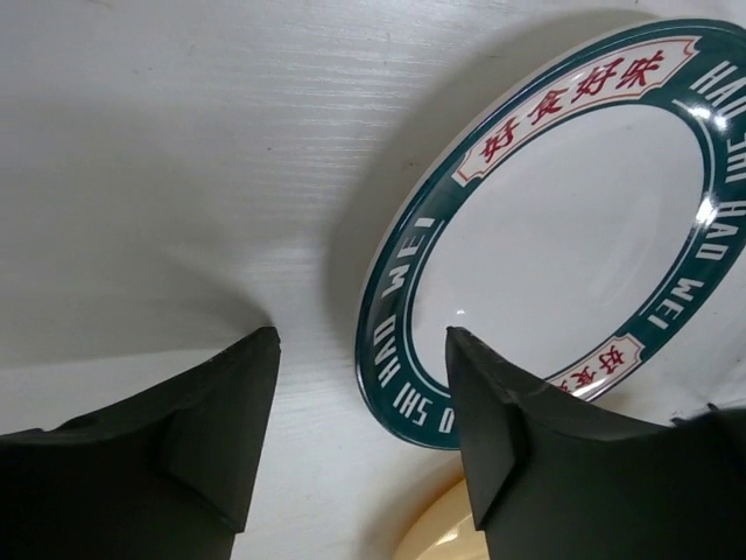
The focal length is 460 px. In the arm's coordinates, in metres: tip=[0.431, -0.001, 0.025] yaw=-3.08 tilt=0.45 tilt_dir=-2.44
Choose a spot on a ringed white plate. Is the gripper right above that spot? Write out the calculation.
Ringed white plate: at (574, 233)
Going straight down, the gripper lands at: (358, 336)
Gap right in the picture ≈ 0.088 m
Gap up in the picture ≈ 0.016 m
Picture right, in the arm's axes = (cos(yaw), sin(yaw)) = (cos(-3.08), sin(-3.08)) = (-0.998, -0.062)
Picture up, in the arm's axes = (-sin(yaw), cos(yaw)) = (0.062, -0.998)
Move = gap right × picture right + gap up × picture up = 0.088 × (-0.998, -0.062) + 0.016 × (0.062, -0.998) = (-0.087, -0.021) m
Goal = tip + move = (0.431, -0.001) + (-0.087, -0.021) = (0.344, -0.022) m
Distance to move = √((-0.087)² + (-0.021)²) = 0.089 m
Lined up (within 0.02 m)? 0.089 ≥ 0.02, so no
